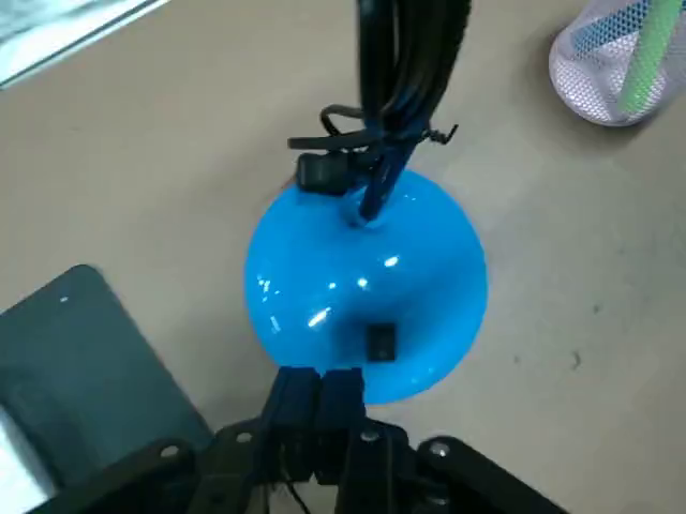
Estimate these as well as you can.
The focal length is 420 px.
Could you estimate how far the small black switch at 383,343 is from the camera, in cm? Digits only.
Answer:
20.4
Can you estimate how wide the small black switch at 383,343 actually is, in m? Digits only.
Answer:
0.014
